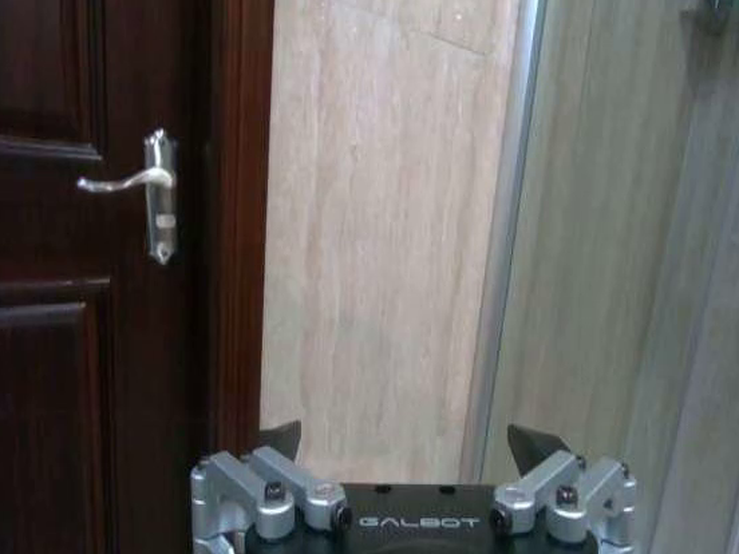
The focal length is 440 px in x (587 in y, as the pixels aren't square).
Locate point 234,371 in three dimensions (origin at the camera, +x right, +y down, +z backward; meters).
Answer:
(-0.189, 0.100, -0.621)

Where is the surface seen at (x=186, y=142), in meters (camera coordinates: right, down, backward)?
(-0.259, -0.143, -0.632)

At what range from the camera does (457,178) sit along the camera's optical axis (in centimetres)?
79.7

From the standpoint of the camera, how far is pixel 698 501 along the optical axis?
1.986 feet

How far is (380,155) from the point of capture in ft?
2.316

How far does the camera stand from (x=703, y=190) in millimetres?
599

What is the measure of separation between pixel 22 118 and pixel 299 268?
1.190 ft

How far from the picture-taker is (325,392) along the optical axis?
0.725 meters

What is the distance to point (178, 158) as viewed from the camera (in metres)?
0.632

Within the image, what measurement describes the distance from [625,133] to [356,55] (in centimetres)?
43.6

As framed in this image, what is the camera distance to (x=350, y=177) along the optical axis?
68.3 cm

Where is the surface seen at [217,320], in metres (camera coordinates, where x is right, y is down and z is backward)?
(-0.208, 0.045, -0.609)

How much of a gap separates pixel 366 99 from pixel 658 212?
18.17 inches

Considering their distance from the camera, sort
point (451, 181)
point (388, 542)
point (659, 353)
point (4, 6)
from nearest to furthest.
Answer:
1. point (388, 542)
2. point (4, 6)
3. point (659, 353)
4. point (451, 181)

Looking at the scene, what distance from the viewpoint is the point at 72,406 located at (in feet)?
2.047

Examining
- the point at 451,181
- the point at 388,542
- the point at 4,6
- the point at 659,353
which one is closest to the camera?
the point at 388,542

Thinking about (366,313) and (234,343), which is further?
(366,313)

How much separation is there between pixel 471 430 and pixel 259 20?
2.257ft

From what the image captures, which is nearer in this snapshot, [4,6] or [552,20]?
[4,6]

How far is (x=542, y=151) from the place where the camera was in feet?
2.651

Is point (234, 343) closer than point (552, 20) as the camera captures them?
Yes

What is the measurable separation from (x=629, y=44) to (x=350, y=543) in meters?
0.775

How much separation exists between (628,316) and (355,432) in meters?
0.475
